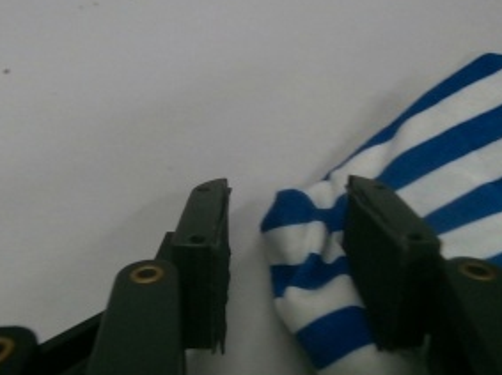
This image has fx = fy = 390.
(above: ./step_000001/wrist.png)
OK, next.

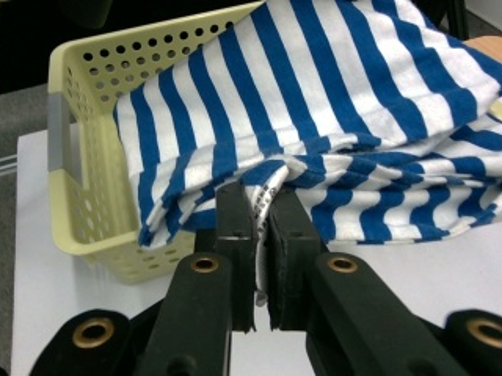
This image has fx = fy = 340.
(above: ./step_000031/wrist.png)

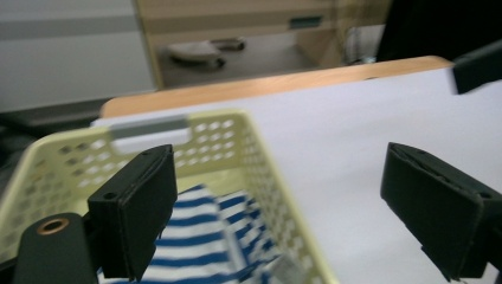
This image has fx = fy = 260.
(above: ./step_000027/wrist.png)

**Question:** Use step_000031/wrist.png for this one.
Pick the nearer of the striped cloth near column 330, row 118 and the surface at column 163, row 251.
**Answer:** Pretty sure it's the striped cloth near column 330, row 118.

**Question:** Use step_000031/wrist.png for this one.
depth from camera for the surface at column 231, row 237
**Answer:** 7.6 cm.

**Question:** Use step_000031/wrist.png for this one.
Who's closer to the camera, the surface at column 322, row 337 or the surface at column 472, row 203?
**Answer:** That would be the surface at column 322, row 337.

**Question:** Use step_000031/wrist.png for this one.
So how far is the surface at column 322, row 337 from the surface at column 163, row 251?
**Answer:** Roughly 16.2 cm.

